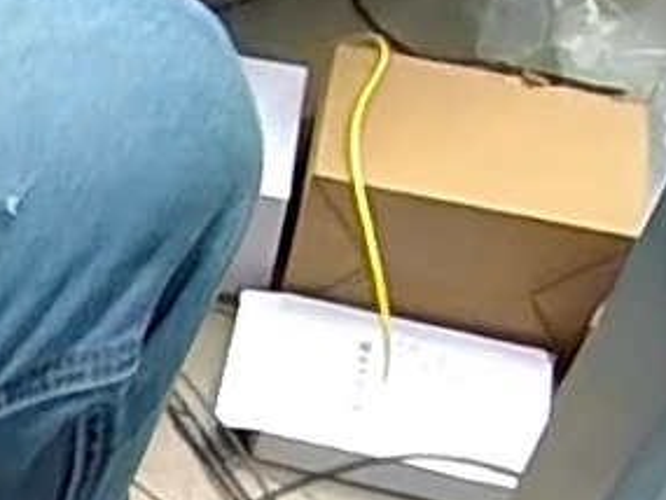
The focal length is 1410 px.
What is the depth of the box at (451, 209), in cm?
90.0
